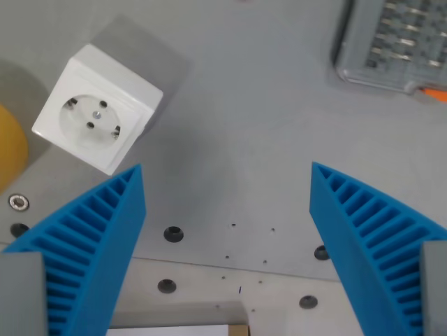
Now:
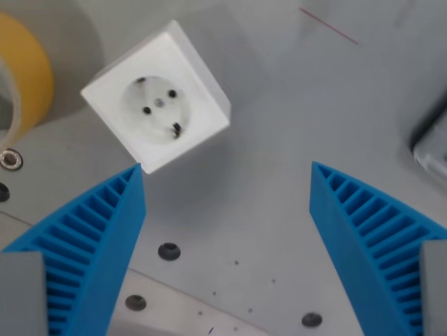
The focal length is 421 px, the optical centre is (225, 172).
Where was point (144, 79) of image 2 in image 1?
[76, 101]
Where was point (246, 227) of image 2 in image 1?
[226, 191]
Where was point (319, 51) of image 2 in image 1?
[215, 19]
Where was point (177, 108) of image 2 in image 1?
[111, 114]
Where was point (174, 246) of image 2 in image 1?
[178, 229]
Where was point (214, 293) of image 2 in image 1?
[227, 257]
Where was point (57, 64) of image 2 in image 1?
[19, 115]
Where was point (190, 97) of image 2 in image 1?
[111, 101]
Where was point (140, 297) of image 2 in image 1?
[170, 280]
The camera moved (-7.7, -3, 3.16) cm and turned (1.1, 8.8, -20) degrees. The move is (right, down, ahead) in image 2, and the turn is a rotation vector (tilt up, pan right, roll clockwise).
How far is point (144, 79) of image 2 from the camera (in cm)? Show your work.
In image 1: (76, 101)
Lens distortion: small
Without the rotation = (76, 101) rotated by (-1.1, -8.8, 20) degrees = (36, 44)
Shift in x = 36 − 144 = -108 px
Pixels from centre = 36 − 225 = -189 px
Depth = (focal length × move right − pixels from centre × move ahead) ÷ shift = (421 × (-7.7) − (-189) × 3.16) ÷ (-108) = (-3241.7 − (-597.24)) ÷ (-108) = -2644.46 ÷ (-108) = 24.5 cm
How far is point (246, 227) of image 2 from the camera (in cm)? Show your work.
In image 1: (226, 191)
Lens distortion: small
Without the rotation = (226, 191) rotated by (-1.1, -8.8, 20) degrees = (154, 187)
Shift in x = 154 − 246 = -92 px
Pixels from centre = 154 − 225 = -71 px
Depth = (focal length × move right − pixels from centre × move ahead) ÷ shift = (421 × (-7.7) − (-71) × 3.16) ÷ (-92) = (-3241.7 − (-224.36)) ÷ (-92) = -3017.34 ÷ (-92) = 32.8 cm
